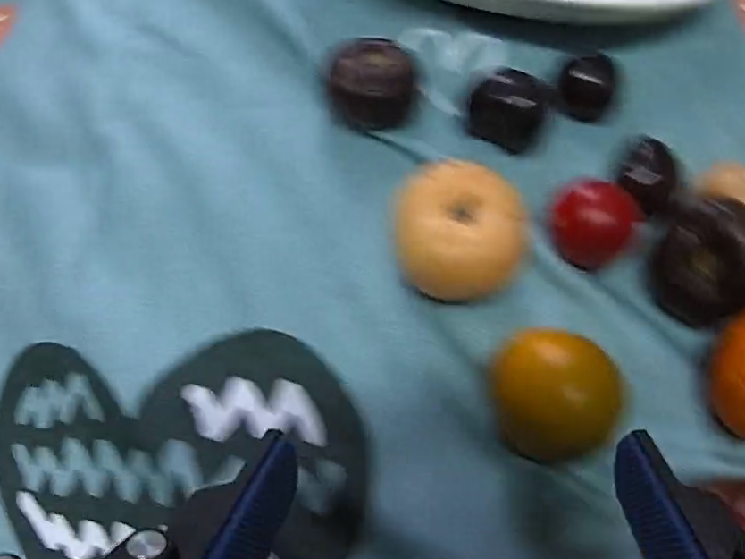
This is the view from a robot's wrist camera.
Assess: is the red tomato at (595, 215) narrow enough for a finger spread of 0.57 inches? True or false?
False

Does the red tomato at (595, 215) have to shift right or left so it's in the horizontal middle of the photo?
Left

